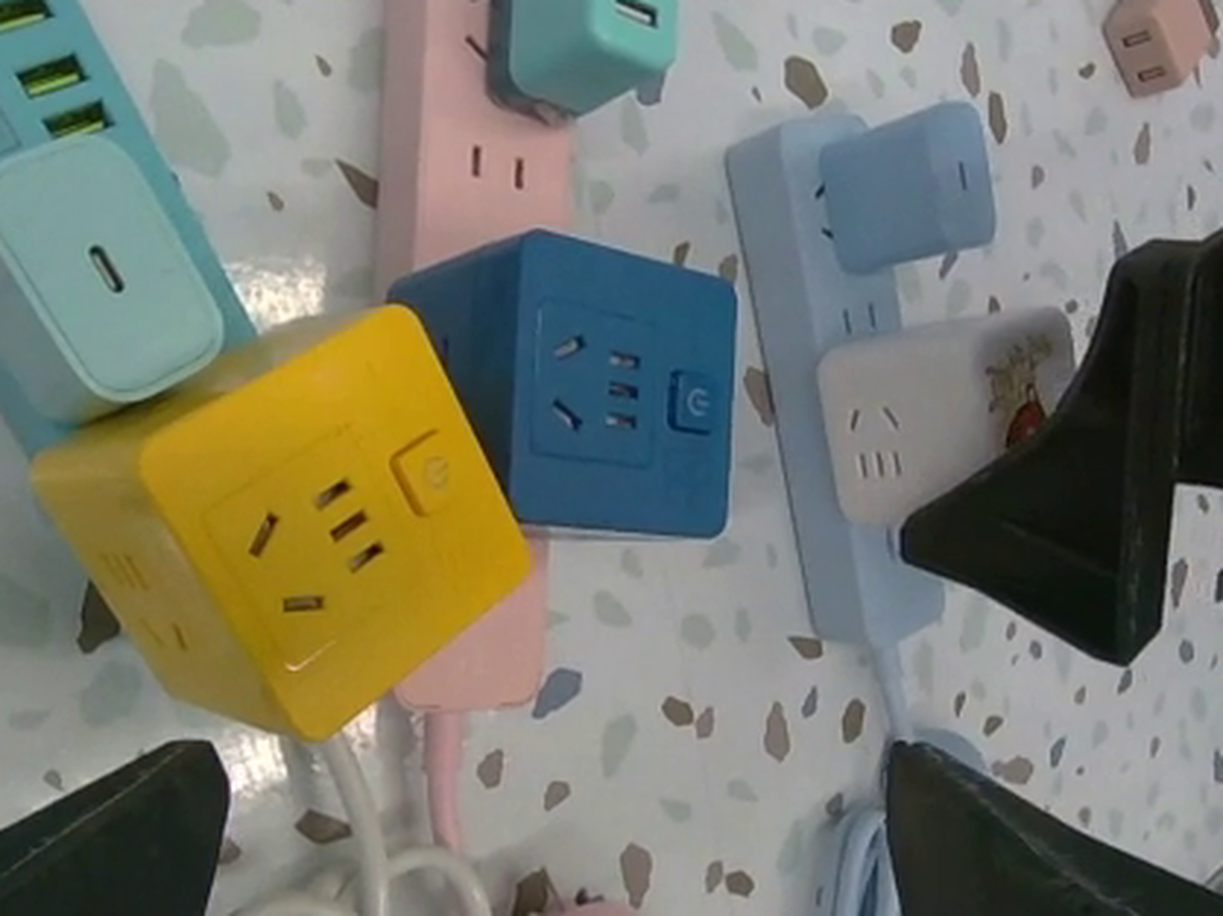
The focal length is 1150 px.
1. For the slowest grab of the light blue plug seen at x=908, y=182, should the gripper parked at the right or left edge of the picture be used?
left
2. Pulling the light blue plug to centre it in the picture: is the trailing edge its right or left side?
right
